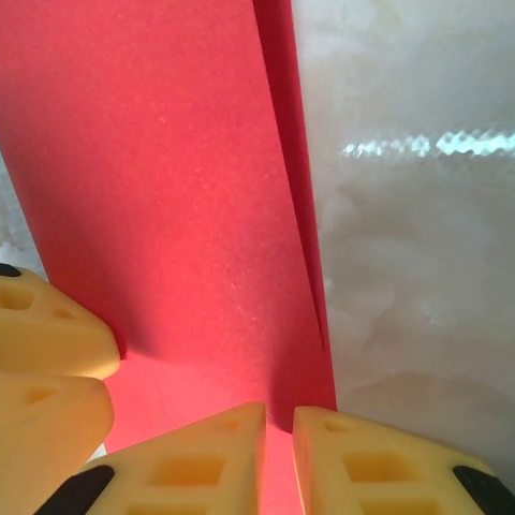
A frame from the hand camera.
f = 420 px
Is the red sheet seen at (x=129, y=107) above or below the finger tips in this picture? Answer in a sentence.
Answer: The red sheet seen at (x=129, y=107) appears above the finger tips in the picture.
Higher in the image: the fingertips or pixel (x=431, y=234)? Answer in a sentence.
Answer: Pixel (x=431, y=234) is higher in the image.
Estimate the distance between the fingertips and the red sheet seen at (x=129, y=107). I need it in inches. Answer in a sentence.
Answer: The gap from the gripper tips to the red sheet seen at (x=129, y=107) is around 3 inches.
